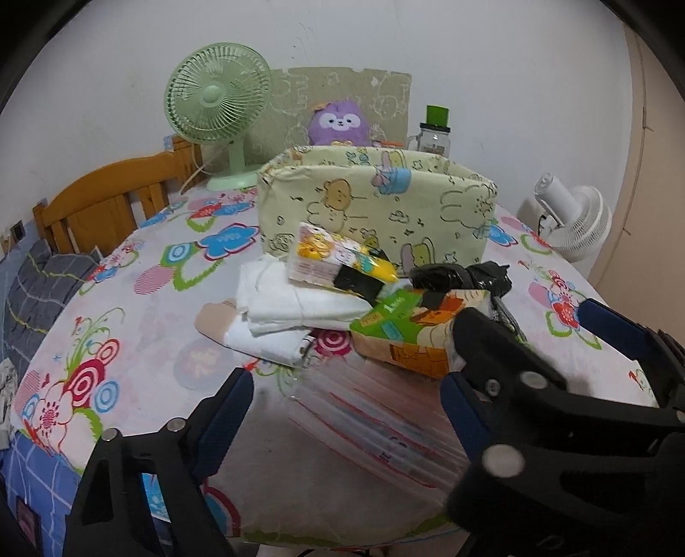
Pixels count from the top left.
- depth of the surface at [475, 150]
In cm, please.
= 61.1
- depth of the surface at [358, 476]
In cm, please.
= 10.9
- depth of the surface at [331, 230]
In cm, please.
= 20.0
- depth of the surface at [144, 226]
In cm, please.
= 35.3
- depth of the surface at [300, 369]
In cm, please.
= 16.0
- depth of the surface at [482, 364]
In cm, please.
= 6.8
